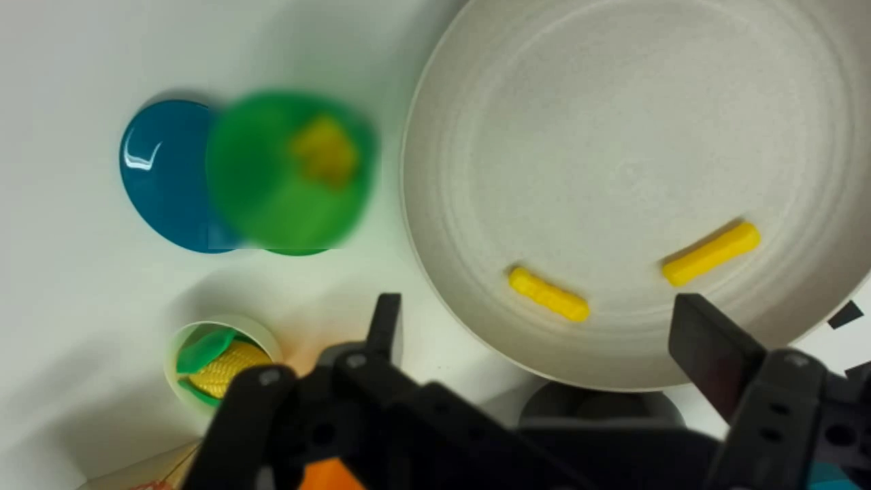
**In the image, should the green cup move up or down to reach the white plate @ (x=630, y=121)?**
up

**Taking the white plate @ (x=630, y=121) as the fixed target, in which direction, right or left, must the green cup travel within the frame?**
right

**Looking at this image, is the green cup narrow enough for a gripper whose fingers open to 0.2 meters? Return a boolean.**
True

